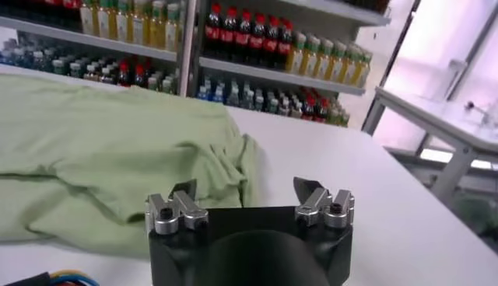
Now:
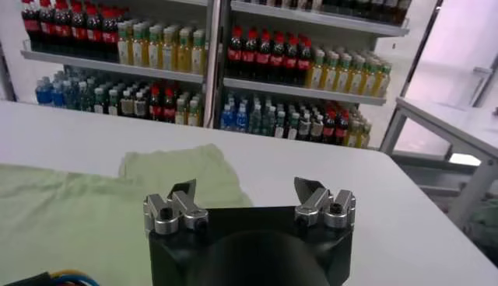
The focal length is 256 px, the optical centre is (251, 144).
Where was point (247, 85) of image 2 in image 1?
[225, 66]
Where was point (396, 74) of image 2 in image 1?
[376, 65]
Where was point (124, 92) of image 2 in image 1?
[88, 67]
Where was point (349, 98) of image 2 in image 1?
[329, 86]
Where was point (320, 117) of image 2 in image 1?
[300, 105]
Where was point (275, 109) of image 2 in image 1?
[253, 94]
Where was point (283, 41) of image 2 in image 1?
[264, 22]
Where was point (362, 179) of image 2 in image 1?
[343, 156]
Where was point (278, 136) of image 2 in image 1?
hidden
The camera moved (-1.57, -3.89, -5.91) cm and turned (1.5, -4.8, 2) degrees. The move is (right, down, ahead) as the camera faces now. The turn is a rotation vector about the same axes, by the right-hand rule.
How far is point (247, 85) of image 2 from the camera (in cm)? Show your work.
In image 1: (225, 66)
Lens distortion: small
With the camera's turn undone = (225, 66) rotated by (-1.5, 4.8, -2) degrees = (244, 74)
Parallax in y = 74 − 85 = -11 px
Pixels from centre = 74 − 144 = -70 px
Depth = (focal length × move down − pixels from centre × move ahead) ÷ parallax = (256 × (-3.89) − (-70) × (-5.91)) ÷ (-11) = (-995.84 − 413.7) ÷ (-11) = -1409.54 ÷ (-11) = 128.1 cm
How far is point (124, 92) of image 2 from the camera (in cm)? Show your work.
In image 1: (88, 67)
Lens distortion: small
With the camera's turn undone = (88, 67) rotated by (-1.5, 4.8, -2) degrees = (115, 83)
Parallax in x = 115 − 124 = -9 px, too small to triangulate
Depth by eye ≈ 134.3 cm
